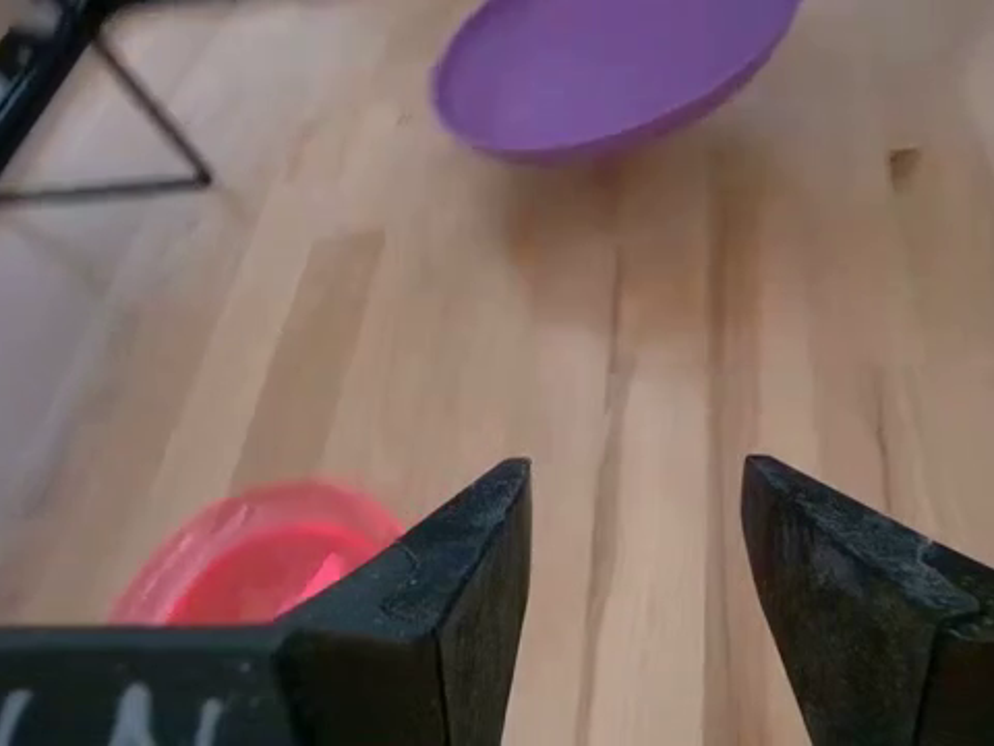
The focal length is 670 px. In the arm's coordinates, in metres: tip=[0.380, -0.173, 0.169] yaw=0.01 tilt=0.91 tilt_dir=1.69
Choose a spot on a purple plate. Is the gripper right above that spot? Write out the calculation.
Purple plate: pixel (568, 75)
Spot straight below the gripper: (672, 664)
Offset right in the picture ≈ -0.028 m
Offset up in the picture ≈ 0.261 m
Picture right, in the arm's axes = (cos(yaw), sin(yaw)) = (cos(0.01), sin(0.01)) = (1.000, 0.010)
Picture up, in the arm's axes = (-sin(yaw), cos(yaw)) = (-0.010, 1.000)
Move = offset right × picture right + offset up × picture up = -0.028 × (1.000, 0.010) + 0.261 × (-0.010, 1.000) = (-0.031, 0.261) m
Target = tip + move = (0.380, -0.173) + (-0.031, 0.261) = (0.349, 0.088) m
Length of the move = √((-0.031)² + 0.261²) = 0.263 m
Lined up (within 0.02 m)? 0.263 ≥ 0.02, so no
